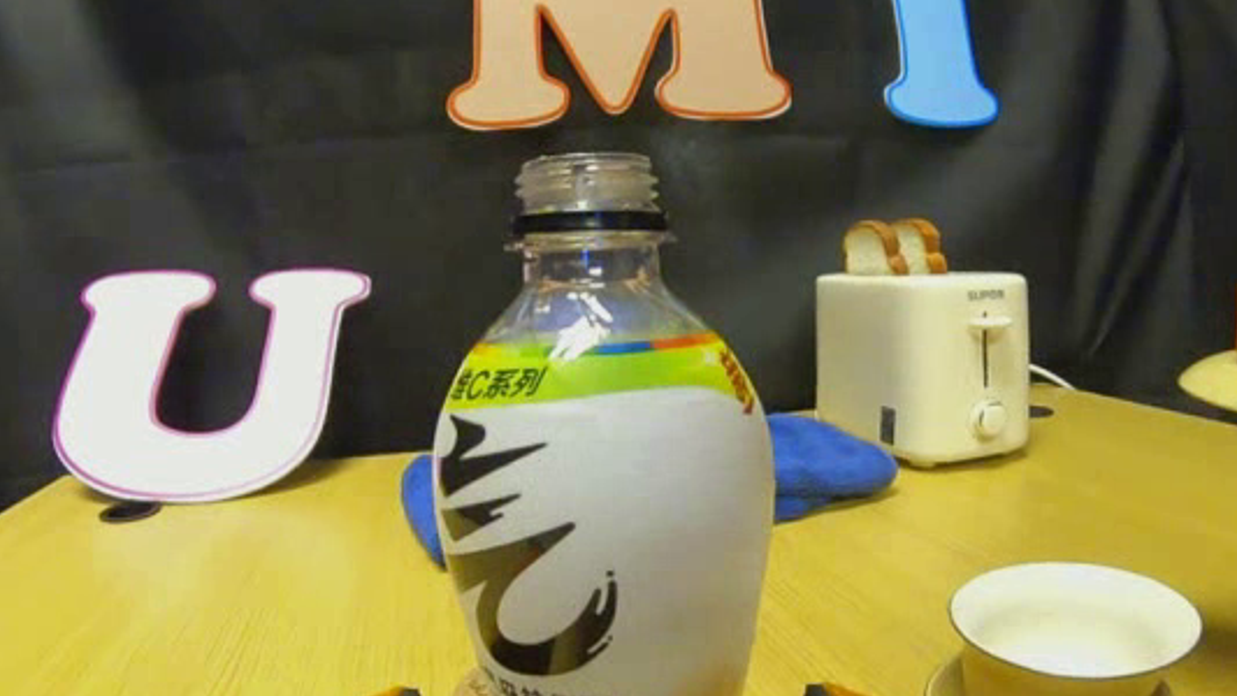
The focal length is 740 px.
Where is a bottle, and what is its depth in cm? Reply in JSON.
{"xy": [606, 474], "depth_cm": 11.1}
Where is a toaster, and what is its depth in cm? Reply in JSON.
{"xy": [917, 328], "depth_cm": 51.4}
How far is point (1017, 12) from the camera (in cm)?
72.8
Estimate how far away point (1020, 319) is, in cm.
50.5
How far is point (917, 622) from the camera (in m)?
0.289
